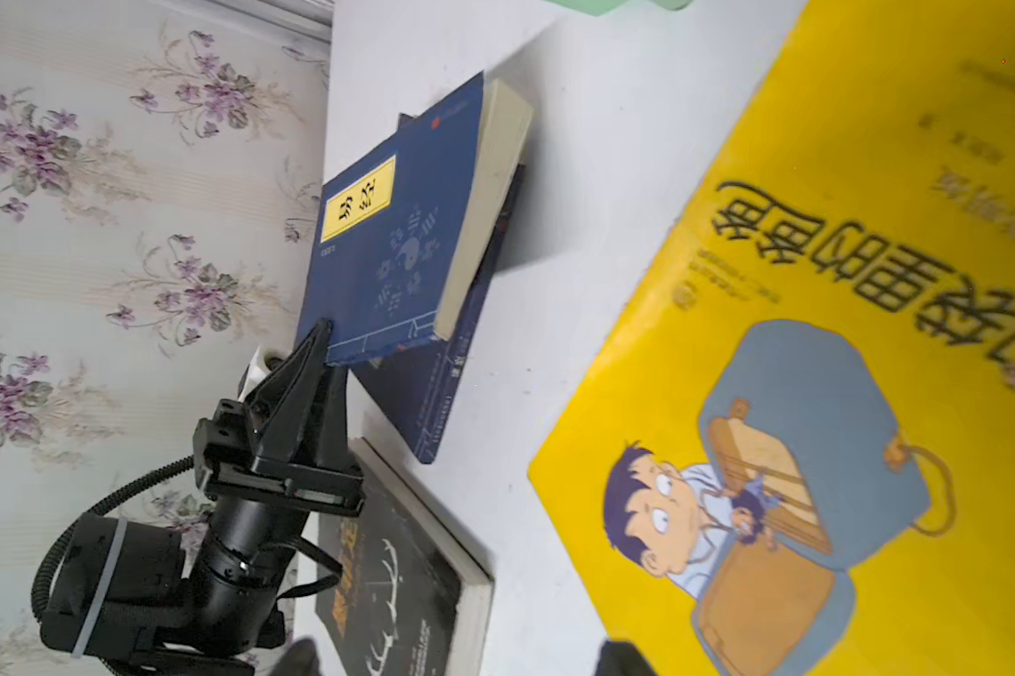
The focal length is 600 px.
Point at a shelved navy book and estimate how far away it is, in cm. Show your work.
Pixel: (414, 206)
Edge pixels: (353, 363), (451, 93)
Size in pixels = sqrt((451 - 353)**2 + (363 - 93)**2) = 287 px
True size ~ 14.4 cm
Depth = focal length * true size / size in pixels = 600 * 14.4 / 287 = 30.1 cm
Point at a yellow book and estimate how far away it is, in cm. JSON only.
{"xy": [913, 473], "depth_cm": 14.4}
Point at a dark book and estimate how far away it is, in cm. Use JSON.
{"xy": [401, 614], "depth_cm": 37.0}
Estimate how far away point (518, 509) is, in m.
0.30
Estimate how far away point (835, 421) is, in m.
0.16
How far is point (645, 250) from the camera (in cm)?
24.7
